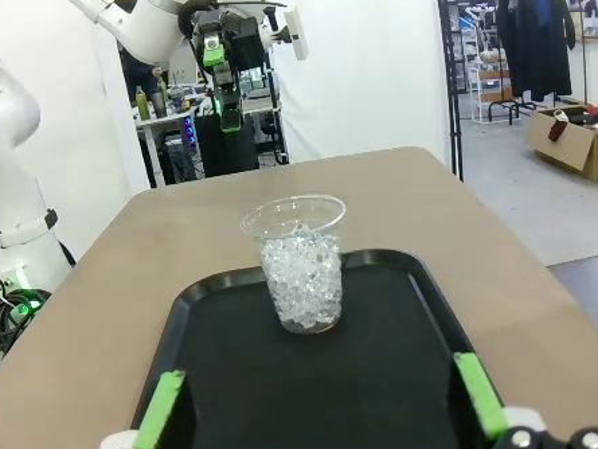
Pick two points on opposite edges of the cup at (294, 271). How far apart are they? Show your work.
True span ≈ 12.7 cm
Opposite edges: (294, 196), (294, 332)
Span in pixels = 332 - 196 = 136 px
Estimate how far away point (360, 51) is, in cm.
240.9
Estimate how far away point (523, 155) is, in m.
3.546
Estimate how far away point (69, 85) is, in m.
1.777
